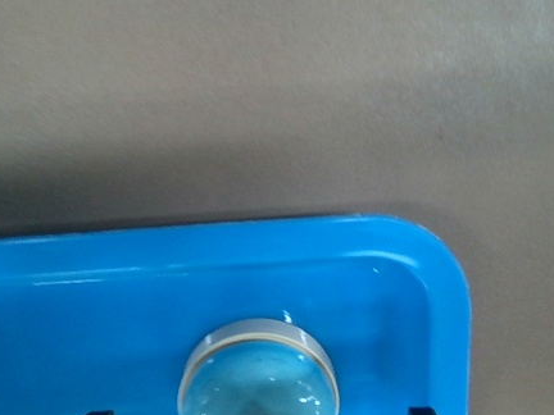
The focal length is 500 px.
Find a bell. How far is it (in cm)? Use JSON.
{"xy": [259, 404], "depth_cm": 17.4}
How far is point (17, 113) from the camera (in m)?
0.182
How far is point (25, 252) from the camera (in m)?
0.163
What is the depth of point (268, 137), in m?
0.188
